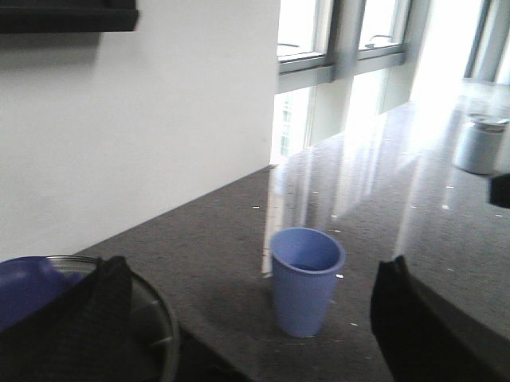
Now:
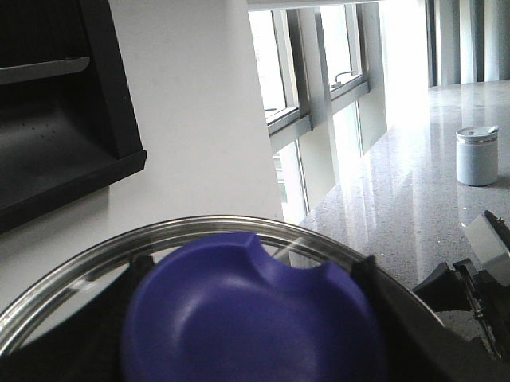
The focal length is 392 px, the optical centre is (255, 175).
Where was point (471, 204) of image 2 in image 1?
[459, 185]
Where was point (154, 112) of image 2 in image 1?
out of view
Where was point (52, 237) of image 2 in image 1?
[29, 71]
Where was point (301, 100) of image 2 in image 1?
[329, 49]
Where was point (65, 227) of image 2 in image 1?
[44, 66]
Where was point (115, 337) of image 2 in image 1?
on the gripper
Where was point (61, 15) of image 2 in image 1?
out of view
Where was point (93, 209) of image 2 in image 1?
[77, 60]
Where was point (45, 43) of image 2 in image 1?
out of view
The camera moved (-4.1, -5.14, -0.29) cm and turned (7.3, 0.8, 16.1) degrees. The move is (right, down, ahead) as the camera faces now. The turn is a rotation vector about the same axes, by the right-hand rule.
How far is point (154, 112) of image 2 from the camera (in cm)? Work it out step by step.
In image 1: out of view, so can't triangulate
Estimated depth ≈ 53.5 cm
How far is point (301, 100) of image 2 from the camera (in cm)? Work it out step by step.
In image 1: (329, 49)
Lens distortion: small
Corrected for the turn = (329, 49) rotated by (-7.3, -0.8, -16.1) degrees = (291, 88)
Parallax in y = 88 - 100 = -12 px
Pixels from centre = 88 - 175 = -87 px
Depth = (focal length · move down - pixels from centre · move ahead) / parallax = (392 · (-5.14) - (-87) · (-0.29)) / (-12) = (-2014.88 - 25.23) / (-12) = -2040.11 / (-12) = 170.0 cm
